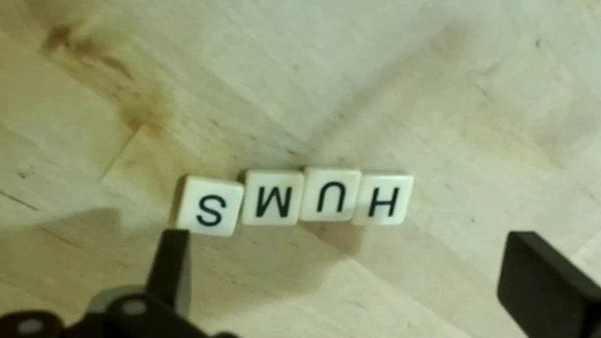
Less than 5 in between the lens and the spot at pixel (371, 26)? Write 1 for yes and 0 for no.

0

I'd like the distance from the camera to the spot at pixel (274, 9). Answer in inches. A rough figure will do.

6 in

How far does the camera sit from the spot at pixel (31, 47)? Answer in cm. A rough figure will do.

15 cm

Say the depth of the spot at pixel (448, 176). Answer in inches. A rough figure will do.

8 in

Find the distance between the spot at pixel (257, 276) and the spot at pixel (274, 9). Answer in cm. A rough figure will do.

9 cm

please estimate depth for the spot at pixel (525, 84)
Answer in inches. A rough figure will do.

8 in

